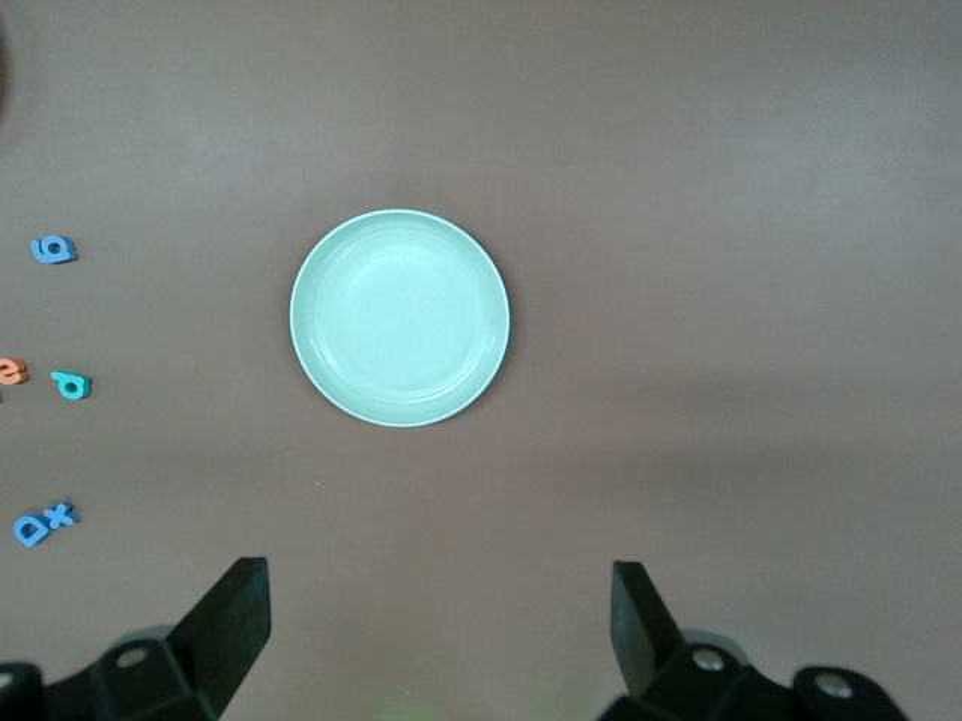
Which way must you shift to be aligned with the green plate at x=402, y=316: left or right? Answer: left
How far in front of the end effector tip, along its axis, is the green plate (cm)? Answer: 39.4
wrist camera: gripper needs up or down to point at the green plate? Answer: up
